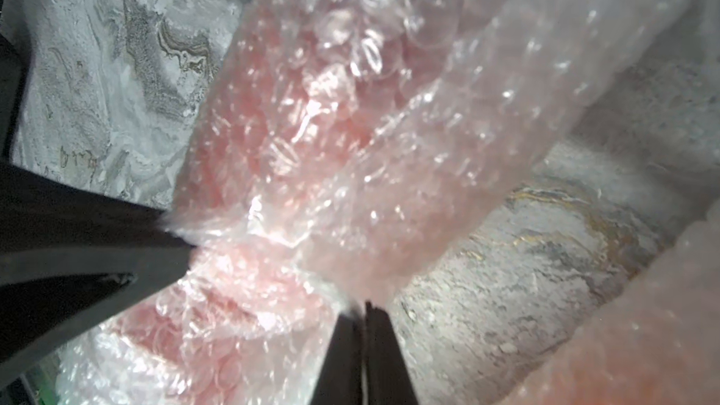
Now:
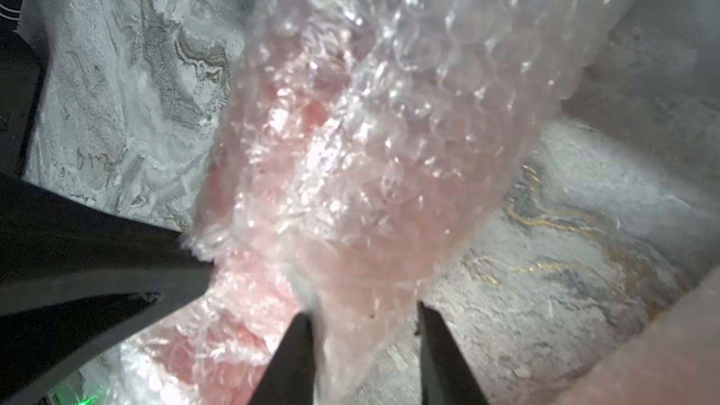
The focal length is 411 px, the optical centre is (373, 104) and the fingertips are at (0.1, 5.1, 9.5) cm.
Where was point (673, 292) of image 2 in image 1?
[653, 256]
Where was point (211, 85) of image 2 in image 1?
[194, 75]
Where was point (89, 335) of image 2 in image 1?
[54, 321]
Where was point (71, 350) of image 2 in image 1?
[33, 337]
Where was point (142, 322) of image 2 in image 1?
[116, 306]
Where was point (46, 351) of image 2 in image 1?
[5, 339]
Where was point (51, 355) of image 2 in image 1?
[10, 344]
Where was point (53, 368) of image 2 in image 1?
[12, 357]
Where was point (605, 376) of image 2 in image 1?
[585, 337]
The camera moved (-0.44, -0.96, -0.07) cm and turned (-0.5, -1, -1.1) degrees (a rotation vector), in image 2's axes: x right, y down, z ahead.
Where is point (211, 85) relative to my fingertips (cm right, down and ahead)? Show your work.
In image 1: (194, 75)
Lens distortion: small, but non-square pixels can throw off triangulation
Depth by eye: about 24.3 cm
Right of the camera = (x - centre x) * depth / focal length = (211 - 373) * 24.3 / 411 = -9.6 cm
Down from the camera = (y - centre y) * depth / focal length = (85 - 104) * 24.3 / 411 = -1.1 cm
Offset = (right, down, depth) - fingertips = (-9.6, -1.1, 24.3) - (0.1, 5.1, 9.5) = (-9.7, -6.2, 14.8) cm
If I closed now, would that point be between the fingertips? no
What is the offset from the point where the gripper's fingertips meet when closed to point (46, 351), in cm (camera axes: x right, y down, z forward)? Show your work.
In image 1: (5, 339)
Lens distortion: small, but non-square pixels can throw off triangulation
Depth by eye: about 11.6 cm
Right of the camera: about -9.2 cm
Down from the camera: about 6.5 cm
Offset = (right, down, depth) - fingertips = (-9.2, 6.5, 11.6) - (0.1, 5.1, 9.5) = (-9.3, 1.4, 2.1) cm
If I closed now, would that point be between the fingertips? no
